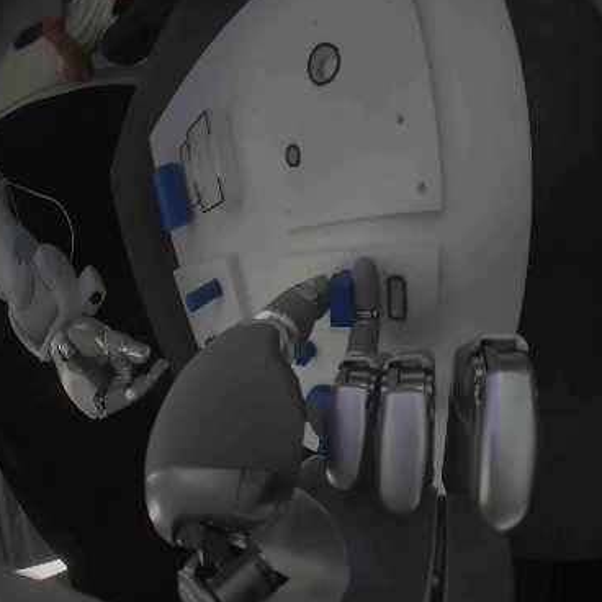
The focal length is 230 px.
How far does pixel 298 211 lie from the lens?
0.495 ft

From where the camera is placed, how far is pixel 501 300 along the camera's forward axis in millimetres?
94

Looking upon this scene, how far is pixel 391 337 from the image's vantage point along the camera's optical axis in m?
0.14

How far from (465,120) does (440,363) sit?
0.12 m

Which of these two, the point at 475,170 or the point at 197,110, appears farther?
the point at 197,110

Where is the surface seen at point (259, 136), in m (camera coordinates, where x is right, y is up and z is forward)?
(-0.034, 0.103, 0.158)

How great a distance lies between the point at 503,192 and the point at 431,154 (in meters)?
0.04

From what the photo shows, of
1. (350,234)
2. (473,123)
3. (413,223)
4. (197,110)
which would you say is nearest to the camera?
(473,123)

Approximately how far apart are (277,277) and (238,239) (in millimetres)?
53

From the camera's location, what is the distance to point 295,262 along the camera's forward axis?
0.547ft

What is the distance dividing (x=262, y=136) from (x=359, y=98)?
0.269 feet

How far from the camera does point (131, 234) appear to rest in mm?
461

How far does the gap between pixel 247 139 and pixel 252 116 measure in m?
0.02

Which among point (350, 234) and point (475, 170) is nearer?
point (475, 170)

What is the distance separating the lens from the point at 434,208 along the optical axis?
0.324 ft

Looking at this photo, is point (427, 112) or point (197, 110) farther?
point (197, 110)

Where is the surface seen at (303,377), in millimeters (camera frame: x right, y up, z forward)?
(2, -63, 225)

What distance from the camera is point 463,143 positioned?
8.5 centimetres

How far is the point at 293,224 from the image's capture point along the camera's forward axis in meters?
0.16

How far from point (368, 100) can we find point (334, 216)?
59mm

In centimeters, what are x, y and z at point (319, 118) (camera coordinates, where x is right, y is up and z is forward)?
(0.9, 8.8, 11.9)

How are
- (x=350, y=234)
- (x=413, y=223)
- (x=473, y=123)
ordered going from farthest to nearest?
(x=350, y=234), (x=413, y=223), (x=473, y=123)

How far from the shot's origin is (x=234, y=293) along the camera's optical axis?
0.735 feet
